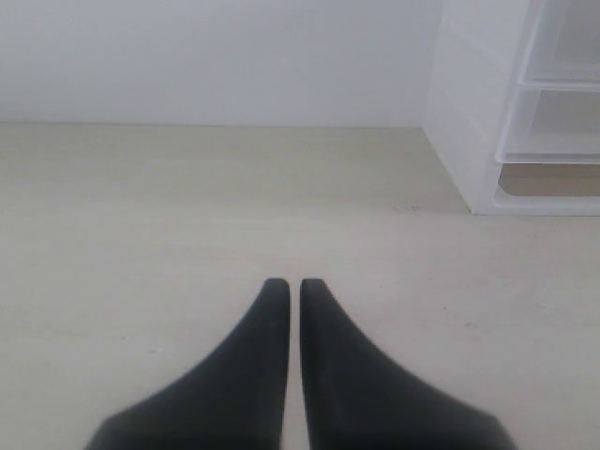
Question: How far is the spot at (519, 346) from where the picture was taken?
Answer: ~13 inches.

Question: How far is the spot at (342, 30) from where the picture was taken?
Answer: ~23 inches.

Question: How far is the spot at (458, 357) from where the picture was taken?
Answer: ~13 inches.

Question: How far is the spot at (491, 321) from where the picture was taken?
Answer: ~14 inches.

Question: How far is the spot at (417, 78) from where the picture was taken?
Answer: ~24 inches.

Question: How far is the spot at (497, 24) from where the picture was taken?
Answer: ~17 inches.

